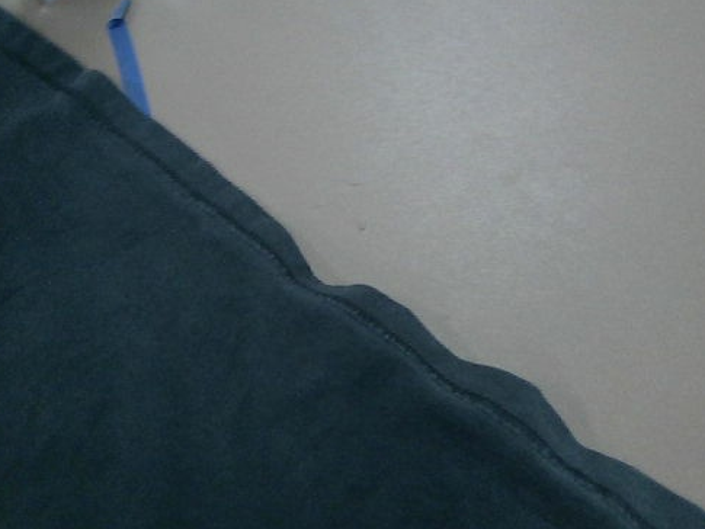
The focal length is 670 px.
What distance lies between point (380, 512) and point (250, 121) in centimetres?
17.6

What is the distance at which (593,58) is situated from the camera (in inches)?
11.57

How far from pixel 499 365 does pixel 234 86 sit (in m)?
0.17

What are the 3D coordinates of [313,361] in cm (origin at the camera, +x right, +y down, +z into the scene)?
(-1.4, 3.5, 24.6)

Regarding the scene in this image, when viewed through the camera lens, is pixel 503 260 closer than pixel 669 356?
No

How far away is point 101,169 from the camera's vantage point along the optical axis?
297 millimetres

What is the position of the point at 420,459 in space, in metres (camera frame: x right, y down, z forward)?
(0.023, 0.066, 0.229)

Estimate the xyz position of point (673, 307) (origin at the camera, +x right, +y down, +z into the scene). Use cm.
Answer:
(11.7, 1.6, 24.5)

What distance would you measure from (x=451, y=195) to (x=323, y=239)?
2.18 inches

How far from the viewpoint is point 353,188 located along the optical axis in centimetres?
28.2

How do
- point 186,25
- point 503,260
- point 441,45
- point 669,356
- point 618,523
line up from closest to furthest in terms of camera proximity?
1. point 618,523
2. point 669,356
3. point 503,260
4. point 441,45
5. point 186,25

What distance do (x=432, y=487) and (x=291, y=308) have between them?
0.270 feet

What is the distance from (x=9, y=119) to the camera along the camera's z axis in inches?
12.44

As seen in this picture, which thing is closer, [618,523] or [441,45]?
[618,523]

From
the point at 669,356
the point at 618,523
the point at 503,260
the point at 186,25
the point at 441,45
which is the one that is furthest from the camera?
the point at 186,25

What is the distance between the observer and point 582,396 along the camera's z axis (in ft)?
0.78

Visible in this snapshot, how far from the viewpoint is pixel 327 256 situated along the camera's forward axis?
0.27m

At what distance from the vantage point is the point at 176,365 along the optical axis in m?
0.26

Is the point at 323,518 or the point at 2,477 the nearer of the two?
the point at 323,518

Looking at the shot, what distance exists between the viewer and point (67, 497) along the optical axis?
0.24m

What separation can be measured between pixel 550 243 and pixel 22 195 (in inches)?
8.92

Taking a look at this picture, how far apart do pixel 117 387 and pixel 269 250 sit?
0.08m

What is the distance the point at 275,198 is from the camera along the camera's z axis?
28.6 centimetres
